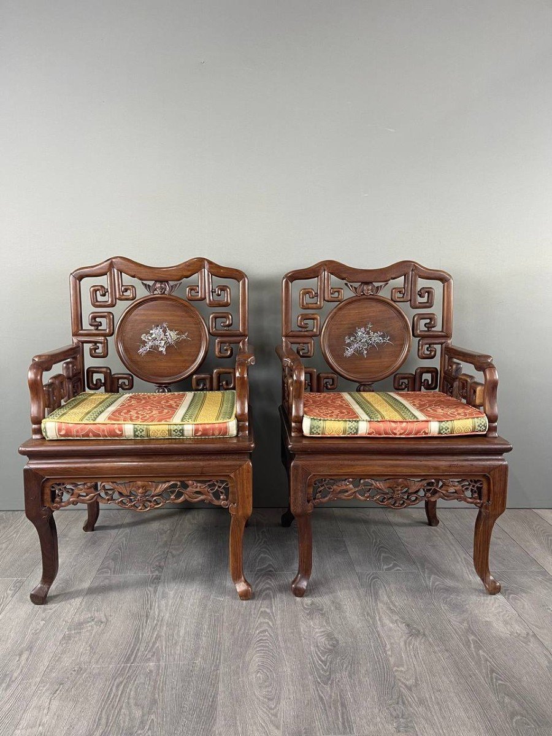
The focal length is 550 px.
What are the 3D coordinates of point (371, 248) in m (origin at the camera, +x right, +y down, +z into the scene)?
(0.40, -0.50, 2.27)

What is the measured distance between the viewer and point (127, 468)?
1.63 metres

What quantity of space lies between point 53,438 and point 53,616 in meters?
0.52

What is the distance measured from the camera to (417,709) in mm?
1242

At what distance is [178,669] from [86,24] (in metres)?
2.29

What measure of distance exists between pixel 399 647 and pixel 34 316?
1846 mm

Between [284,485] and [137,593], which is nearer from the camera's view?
[137,593]

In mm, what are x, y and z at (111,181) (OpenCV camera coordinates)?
(-664, -756, 2211)

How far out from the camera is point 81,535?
2.14 metres

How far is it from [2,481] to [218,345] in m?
1.15

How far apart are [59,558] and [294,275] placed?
134 centimetres

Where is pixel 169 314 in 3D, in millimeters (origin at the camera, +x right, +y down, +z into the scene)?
(-413, -206, 2123)

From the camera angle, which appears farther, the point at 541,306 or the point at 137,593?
the point at 541,306

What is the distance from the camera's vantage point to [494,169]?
2.24m

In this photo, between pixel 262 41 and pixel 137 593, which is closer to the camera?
pixel 137 593

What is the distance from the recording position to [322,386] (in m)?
2.15

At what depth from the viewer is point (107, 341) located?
214 centimetres

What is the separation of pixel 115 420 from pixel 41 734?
781 millimetres

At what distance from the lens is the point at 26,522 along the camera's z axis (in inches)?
89.0

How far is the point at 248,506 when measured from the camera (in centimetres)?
166

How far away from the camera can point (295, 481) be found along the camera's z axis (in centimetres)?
167
